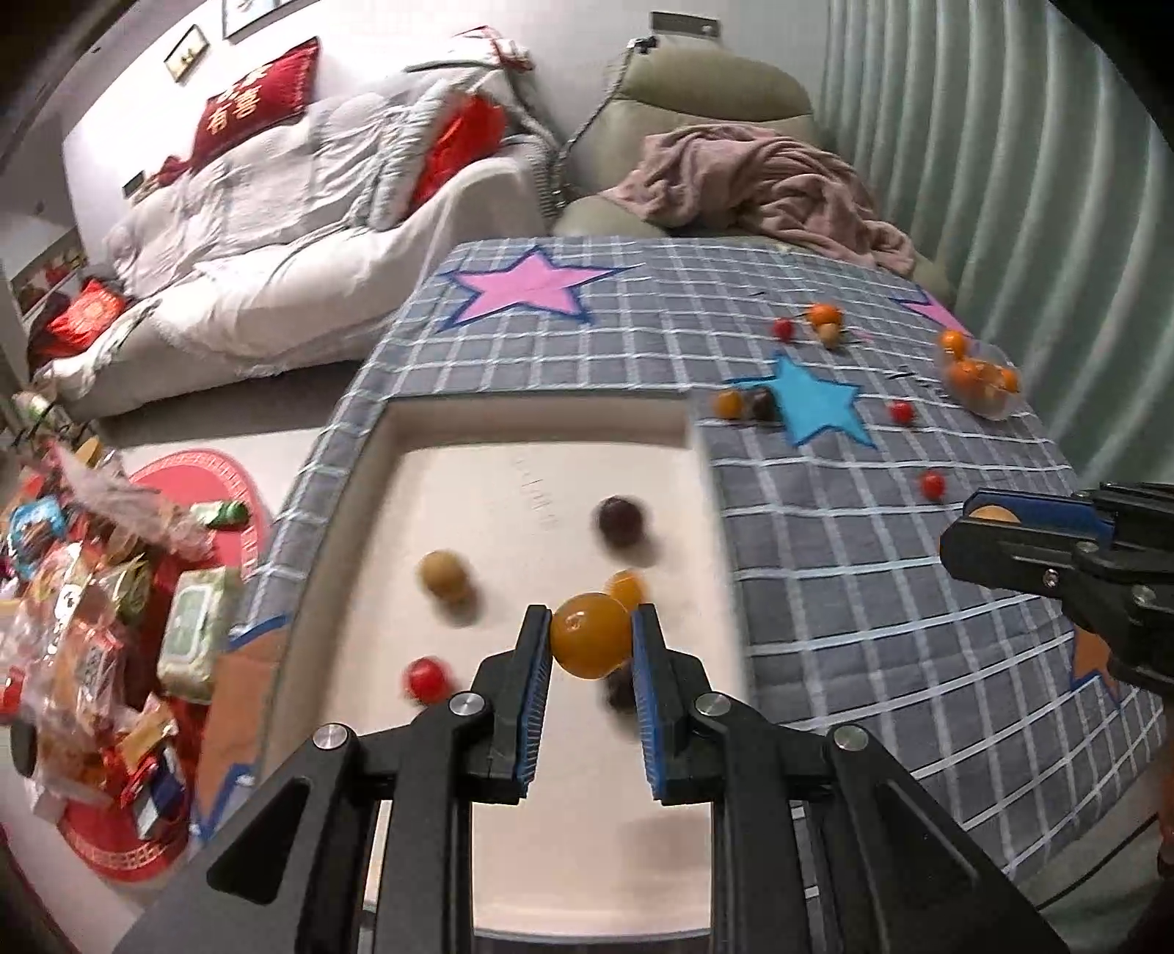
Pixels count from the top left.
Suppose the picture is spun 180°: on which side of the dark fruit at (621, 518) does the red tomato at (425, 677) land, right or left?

Right.

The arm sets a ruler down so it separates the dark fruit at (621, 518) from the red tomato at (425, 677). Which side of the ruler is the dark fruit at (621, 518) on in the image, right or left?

Right.

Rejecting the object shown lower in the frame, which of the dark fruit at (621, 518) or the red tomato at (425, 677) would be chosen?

The dark fruit.

